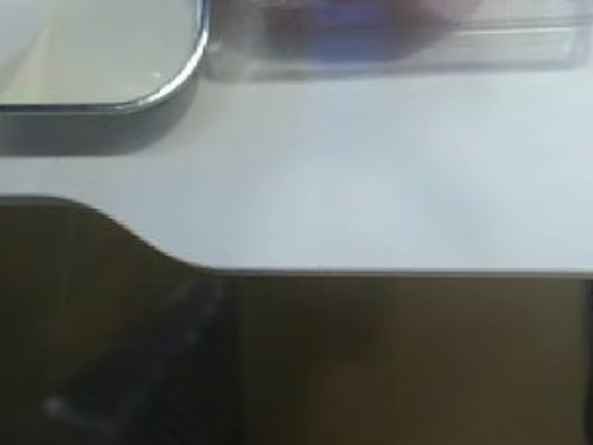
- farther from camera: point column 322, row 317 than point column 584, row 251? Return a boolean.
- true
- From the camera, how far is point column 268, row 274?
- That's 13.1 inches.
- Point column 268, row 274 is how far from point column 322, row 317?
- My estimate is 32.6 inches.
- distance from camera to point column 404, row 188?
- I'd say 12.9 inches.
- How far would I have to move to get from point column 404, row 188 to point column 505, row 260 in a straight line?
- About 1.7 inches.
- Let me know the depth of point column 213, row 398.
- Somewhere near 4.3 inches.
